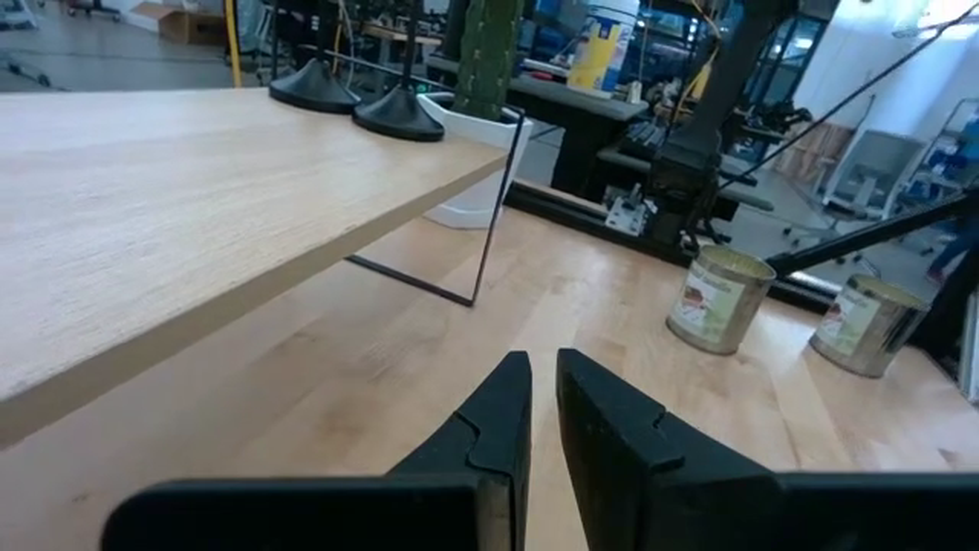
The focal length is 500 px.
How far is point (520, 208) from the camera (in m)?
0.757
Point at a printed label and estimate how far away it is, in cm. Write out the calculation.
Pixel: (705, 306)
Edges: (691, 332), (718, 277)
Size in the image = √((718 - 691)² + (332 - 277)²) = 61 px
Physical size ≈ 6.1 cm
Distance = focal length × physical size / size in the image = 500 × 6.1 / 61 = 50.0 cm
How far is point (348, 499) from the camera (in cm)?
3.5
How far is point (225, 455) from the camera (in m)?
0.261
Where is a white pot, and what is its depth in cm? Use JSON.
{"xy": [464, 213], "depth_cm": 61.9}
